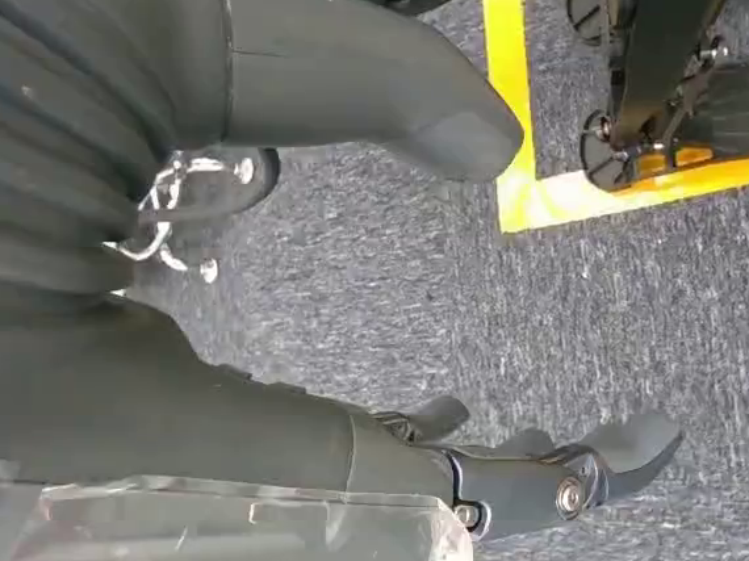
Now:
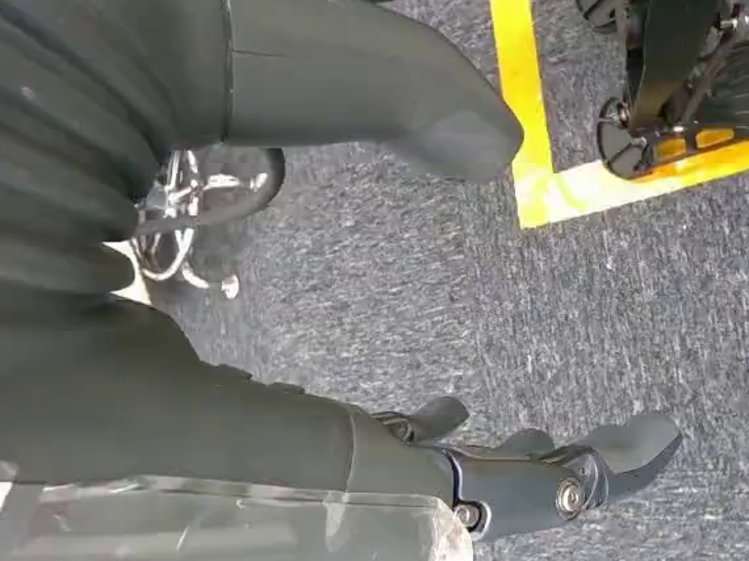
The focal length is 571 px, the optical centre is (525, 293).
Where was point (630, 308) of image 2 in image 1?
[602, 317]
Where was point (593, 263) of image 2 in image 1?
[569, 271]
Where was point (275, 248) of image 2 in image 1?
[256, 235]
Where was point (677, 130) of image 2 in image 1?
[657, 147]
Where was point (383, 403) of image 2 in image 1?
[356, 397]
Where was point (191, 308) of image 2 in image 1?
[168, 289]
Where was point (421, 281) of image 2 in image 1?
[400, 278]
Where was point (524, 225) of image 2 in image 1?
[505, 229]
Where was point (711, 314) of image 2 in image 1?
[680, 328]
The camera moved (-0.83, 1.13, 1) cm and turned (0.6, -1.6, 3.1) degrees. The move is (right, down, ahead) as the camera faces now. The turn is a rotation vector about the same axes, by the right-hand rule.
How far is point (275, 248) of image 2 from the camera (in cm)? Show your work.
Match in image 1: (256, 235)
Lens distortion: small
Corrected for the turn = (256, 235) rotated by (-0.6, 1.6, -3.1) degrees = (273, 256)
Disparity in y = 256 - 248 = 8 px, too small to triangulate
Depth ~ 95.3 cm
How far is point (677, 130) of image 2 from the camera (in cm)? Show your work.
Match in image 1: (657, 147)
Lens distortion: small
Corrected for the turn = (657, 147) rotated by (-0.6, 1.6, -3.1) degrees = (666, 145)
Disparity in y = 145 - 130 = 15 px
Pixels from centre = 145 - 293 = -148 px
Depth = (focal length * move down - pixels from centre * move ahead) / disparity = (571 * 1.13 - (-148) * 1) / 15 = (645.23 - (-148)) / 15 = 793.23 / 15 = 52.9 cm
